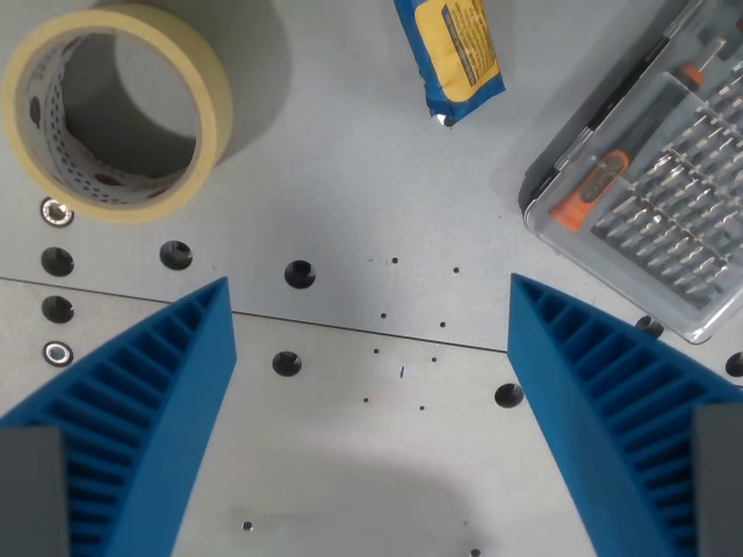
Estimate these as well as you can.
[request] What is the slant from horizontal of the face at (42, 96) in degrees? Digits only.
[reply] 88
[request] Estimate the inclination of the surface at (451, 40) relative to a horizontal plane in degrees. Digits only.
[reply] 7
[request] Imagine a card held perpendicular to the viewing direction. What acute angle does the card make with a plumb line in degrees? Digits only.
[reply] 66
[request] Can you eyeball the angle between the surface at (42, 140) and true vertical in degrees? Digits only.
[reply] 2
